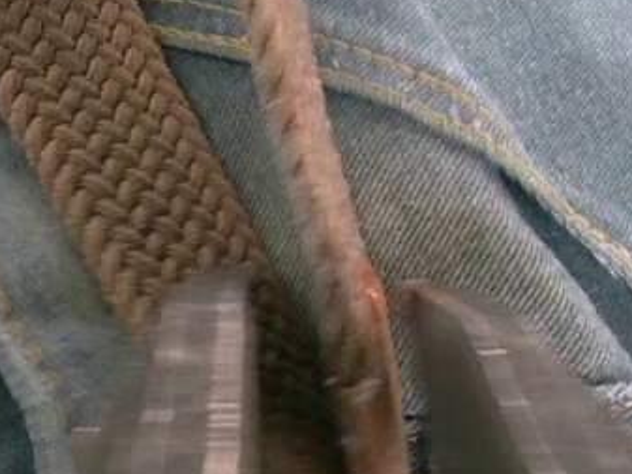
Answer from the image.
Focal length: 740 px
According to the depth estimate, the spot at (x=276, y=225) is 10 centimetres from the camera.
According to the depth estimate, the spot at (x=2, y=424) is 10 centimetres from the camera.
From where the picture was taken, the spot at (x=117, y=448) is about 6 centimetres away.
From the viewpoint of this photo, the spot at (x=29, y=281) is 11 centimetres away.
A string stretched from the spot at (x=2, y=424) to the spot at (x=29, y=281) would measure 2 centimetres.
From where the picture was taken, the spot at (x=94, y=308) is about 11 centimetres away.
